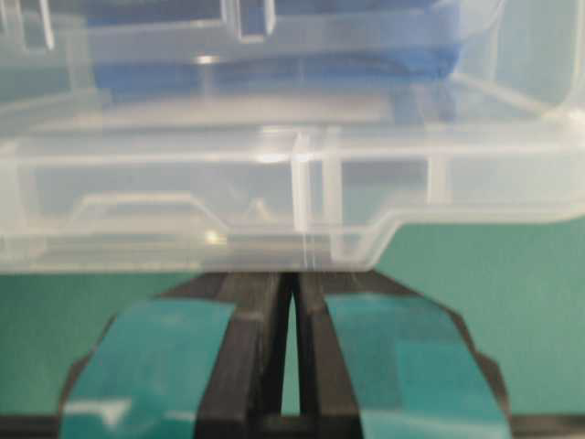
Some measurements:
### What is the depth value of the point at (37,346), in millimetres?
Roughly 322 mm.

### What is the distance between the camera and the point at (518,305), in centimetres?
Roughly 28 cm.

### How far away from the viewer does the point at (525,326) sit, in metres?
Roughly 0.28 m.

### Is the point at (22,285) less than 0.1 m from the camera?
No.

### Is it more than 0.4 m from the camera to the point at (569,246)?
No.

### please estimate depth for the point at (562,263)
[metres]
Roughly 0.27 m.

